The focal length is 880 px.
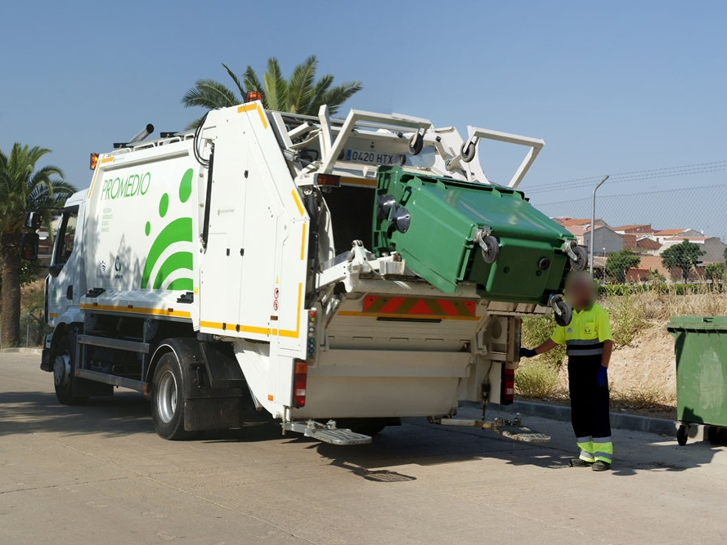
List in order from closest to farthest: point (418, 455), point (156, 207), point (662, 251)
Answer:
point (418, 455) < point (156, 207) < point (662, 251)

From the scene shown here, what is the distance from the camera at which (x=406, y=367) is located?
7555mm

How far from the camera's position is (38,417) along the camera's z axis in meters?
10.3

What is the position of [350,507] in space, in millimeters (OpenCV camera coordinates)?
(-89, 1606, 6008)

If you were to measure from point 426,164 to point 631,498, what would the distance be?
341 centimetres

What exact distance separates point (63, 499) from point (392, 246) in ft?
9.84

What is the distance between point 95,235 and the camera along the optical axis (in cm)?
1114

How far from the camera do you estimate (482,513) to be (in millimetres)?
5872

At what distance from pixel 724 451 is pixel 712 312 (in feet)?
15.3

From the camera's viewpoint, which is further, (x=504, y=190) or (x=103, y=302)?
(x=103, y=302)

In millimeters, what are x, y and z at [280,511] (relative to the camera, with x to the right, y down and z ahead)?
(-546, 1586, 5844)

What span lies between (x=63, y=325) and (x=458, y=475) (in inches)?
266

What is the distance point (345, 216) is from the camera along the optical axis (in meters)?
7.38

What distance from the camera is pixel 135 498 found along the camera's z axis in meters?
6.14

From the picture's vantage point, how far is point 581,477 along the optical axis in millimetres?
7175

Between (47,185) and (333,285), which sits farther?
(47,185)

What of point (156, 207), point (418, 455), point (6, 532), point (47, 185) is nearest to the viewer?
point (6, 532)

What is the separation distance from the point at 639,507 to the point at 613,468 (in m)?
1.47

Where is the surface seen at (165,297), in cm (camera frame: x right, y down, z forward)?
(-204, 25, 913)

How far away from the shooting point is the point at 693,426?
8.90 meters

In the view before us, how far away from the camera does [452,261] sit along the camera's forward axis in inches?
247

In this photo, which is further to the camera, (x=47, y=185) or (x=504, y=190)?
(x=47, y=185)

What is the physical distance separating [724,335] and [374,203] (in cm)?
376
